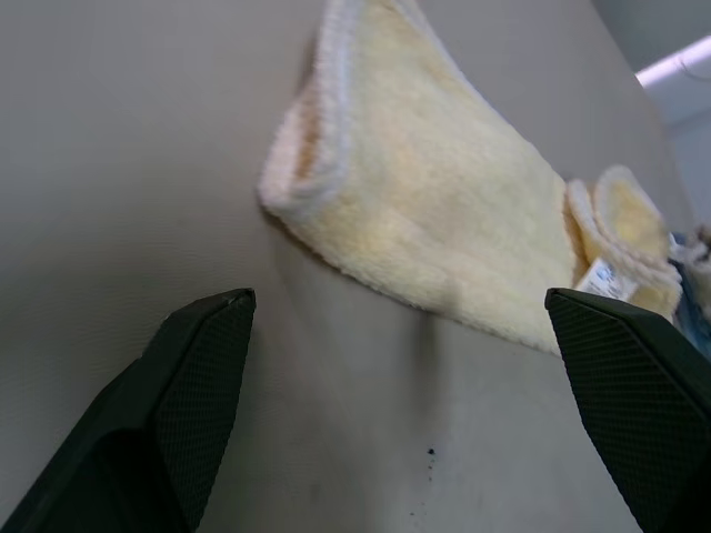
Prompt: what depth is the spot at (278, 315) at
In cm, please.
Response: 10.9 cm

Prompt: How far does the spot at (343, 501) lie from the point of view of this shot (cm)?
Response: 10.8 cm

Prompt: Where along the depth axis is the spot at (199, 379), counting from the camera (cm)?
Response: 7.0 cm

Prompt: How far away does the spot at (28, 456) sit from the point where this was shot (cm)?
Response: 7.3 cm

